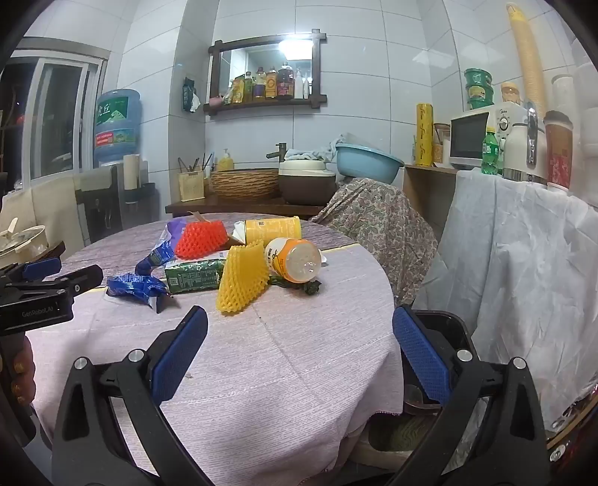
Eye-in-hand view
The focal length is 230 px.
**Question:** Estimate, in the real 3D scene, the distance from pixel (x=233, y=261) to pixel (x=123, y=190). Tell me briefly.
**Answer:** About 39 inches, straight-line.

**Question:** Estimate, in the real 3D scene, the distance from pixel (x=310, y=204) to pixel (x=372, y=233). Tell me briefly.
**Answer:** About 11 inches, straight-line.

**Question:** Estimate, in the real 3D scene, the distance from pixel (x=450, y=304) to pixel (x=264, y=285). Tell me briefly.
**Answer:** About 25 inches, straight-line.

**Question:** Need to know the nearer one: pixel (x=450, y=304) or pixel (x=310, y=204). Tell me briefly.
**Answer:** It's pixel (x=450, y=304).

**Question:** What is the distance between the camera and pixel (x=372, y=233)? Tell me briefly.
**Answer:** About 37 inches from the camera.

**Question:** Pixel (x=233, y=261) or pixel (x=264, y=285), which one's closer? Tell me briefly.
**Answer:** Pixel (x=233, y=261), by the look of it.

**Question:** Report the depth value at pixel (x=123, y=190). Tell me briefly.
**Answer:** 33 inches from the camera.

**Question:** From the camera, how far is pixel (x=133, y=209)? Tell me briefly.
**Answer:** Looks like 36 inches.

